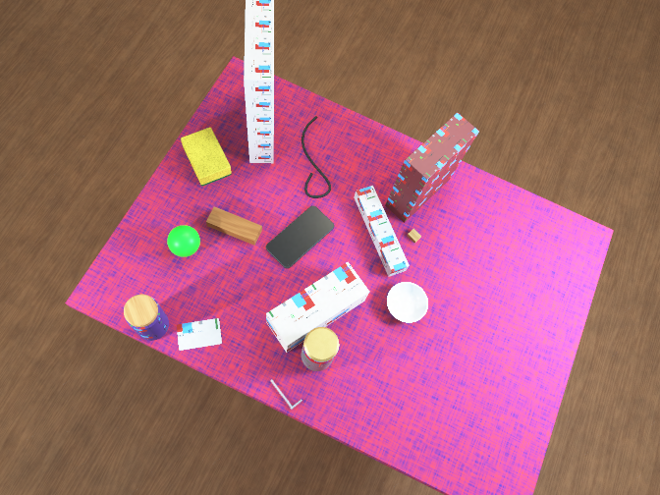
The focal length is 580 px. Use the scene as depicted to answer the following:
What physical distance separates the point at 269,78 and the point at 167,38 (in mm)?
1337

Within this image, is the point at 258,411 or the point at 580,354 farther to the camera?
the point at 580,354

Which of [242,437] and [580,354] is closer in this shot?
[242,437]

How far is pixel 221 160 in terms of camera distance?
1.293 metres

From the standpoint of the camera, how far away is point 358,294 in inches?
46.38

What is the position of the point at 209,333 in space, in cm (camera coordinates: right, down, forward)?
(-24.7, 17.6, 119.4)

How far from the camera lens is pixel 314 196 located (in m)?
1.320

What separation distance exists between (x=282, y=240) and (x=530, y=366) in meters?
0.596

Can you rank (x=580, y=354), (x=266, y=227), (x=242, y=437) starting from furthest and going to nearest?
1. (x=580, y=354)
2. (x=242, y=437)
3. (x=266, y=227)

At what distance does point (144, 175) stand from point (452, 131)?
1207 mm

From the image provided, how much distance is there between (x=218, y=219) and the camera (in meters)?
1.259

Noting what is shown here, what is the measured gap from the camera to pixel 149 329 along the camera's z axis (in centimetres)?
109.4

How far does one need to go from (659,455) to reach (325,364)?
1325 millimetres

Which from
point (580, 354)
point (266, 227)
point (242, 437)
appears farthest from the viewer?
point (580, 354)

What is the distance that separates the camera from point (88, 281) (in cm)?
121.0

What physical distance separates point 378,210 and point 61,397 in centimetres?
112.5

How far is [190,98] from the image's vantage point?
211.9 centimetres

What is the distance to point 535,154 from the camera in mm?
2173

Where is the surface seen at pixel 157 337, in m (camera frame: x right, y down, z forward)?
(-0.344, 0.179, 1.163)

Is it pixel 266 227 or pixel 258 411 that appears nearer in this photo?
pixel 266 227

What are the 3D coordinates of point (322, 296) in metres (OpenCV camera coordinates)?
(-0.015, 0.098, 1.170)

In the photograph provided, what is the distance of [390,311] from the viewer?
1219mm

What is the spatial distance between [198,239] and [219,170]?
168 mm
